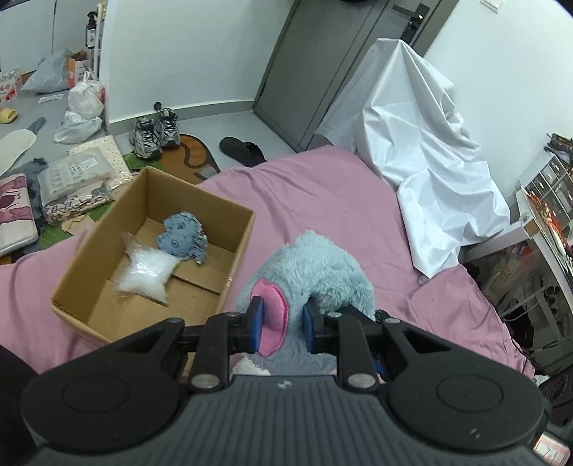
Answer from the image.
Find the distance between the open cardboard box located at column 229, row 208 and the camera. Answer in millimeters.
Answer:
Around 307 mm.
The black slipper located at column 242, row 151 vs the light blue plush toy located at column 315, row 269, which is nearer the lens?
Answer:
The light blue plush toy.
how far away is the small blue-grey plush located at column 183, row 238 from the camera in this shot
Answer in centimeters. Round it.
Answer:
Around 32 cm.
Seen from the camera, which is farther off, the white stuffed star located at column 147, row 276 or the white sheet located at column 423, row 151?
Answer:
The white sheet.
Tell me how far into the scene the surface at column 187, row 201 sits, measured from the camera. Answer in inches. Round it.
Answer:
Around 12 in.
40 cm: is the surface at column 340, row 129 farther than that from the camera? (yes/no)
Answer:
Yes.
